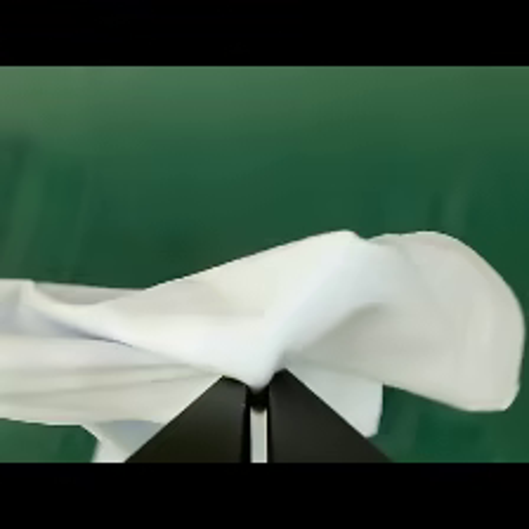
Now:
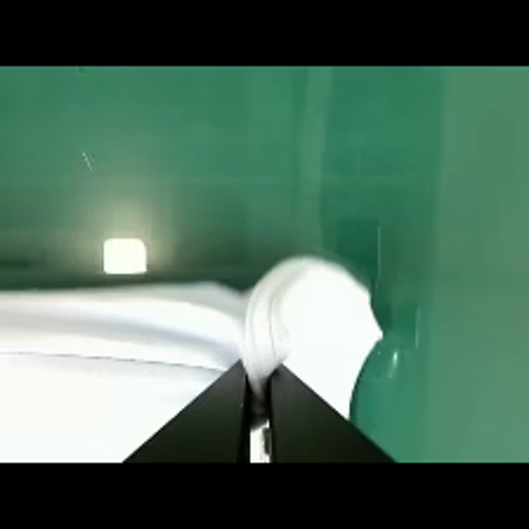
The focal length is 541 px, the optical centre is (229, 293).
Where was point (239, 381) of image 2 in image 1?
on the gripper
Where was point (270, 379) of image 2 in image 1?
on the gripper
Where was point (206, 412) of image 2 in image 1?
on the gripper
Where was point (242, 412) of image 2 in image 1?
on the gripper
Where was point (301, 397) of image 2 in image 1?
on the gripper
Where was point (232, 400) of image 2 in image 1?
on the gripper
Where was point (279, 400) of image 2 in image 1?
on the gripper
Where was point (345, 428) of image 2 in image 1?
on the gripper
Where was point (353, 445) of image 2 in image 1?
on the gripper
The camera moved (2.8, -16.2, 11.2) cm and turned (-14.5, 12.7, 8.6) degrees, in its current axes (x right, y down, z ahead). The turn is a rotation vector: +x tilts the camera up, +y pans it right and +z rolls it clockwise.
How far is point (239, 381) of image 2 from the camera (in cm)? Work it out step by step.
In image 1: it moves with the camera, so can't triangulate
Depth by eye: about 14.7 cm
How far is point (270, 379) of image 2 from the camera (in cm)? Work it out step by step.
In image 1: it moves with the camera, so can't triangulate
Depth by eye: about 15.5 cm
